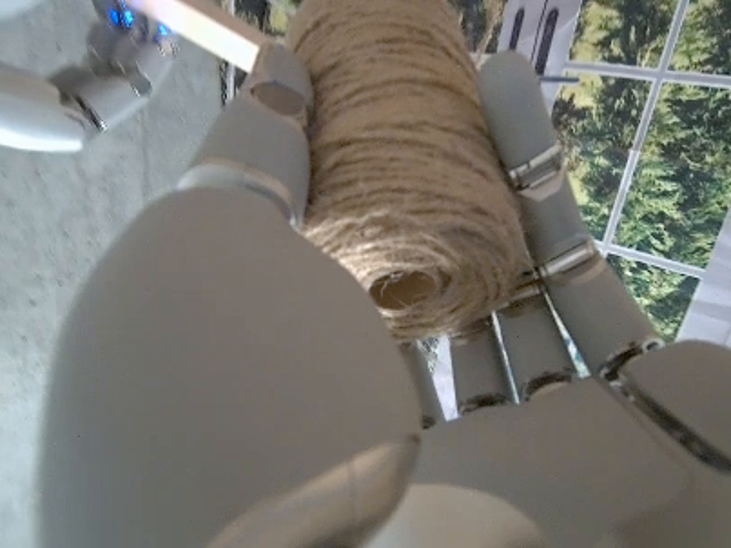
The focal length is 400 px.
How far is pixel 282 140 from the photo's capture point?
0.09 metres

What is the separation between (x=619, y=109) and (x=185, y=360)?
60.5 centimetres

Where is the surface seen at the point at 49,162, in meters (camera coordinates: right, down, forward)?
(-0.590, -0.189, 0.856)

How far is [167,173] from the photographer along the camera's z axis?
1015 mm

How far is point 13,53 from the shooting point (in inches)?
31.40

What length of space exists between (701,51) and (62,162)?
1.06 metres

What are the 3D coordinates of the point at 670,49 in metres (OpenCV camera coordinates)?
(0.366, -0.245, 0.463)

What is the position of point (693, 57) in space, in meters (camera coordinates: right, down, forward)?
(0.386, -0.233, 0.449)

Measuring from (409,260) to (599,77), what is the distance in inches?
21.90

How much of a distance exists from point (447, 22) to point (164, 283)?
0.350ft

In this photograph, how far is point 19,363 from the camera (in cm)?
89.5

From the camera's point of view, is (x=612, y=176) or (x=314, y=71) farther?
(x=612, y=176)

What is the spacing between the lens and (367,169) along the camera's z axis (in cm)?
9.6

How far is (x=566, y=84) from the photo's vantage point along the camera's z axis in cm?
53.5

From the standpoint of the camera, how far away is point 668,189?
18.73 inches

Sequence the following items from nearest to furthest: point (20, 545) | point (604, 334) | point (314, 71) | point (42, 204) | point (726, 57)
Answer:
1. point (604, 334)
2. point (314, 71)
3. point (726, 57)
4. point (42, 204)
5. point (20, 545)

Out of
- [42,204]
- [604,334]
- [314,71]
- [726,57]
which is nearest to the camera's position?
[604,334]

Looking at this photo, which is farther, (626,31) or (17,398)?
(17,398)

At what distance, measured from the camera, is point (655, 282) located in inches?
19.45

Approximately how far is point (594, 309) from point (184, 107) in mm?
1084

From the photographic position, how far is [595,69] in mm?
512

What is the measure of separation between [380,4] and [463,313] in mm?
81

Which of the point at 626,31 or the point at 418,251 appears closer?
the point at 418,251
